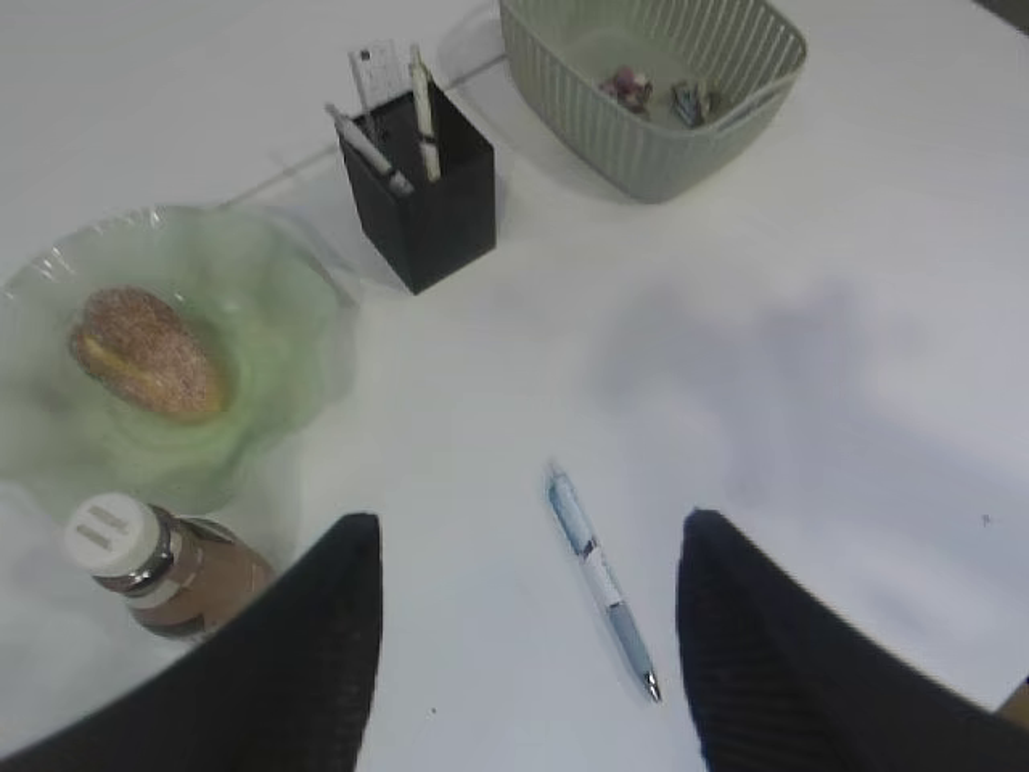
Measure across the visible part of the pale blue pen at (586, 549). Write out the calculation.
Physical size ~ 14.5 cm
Edge pixels: (549, 468), (657, 702)
Size in pixels = sqrt((657 - 549)**2 + (702 - 468)**2) = 258 px
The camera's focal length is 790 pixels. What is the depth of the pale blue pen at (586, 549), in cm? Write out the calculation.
Depth = focal length * physical size / size in pixels = 790 * 14.5 / 258 = 44.4 cm
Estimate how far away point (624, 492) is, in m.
0.49
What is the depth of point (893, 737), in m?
0.07
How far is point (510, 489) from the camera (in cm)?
49.2
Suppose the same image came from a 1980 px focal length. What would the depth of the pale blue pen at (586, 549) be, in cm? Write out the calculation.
Depth = focal length * physical size / size in pixels = 1980 * 14.5 / 258 = 111.3 cm
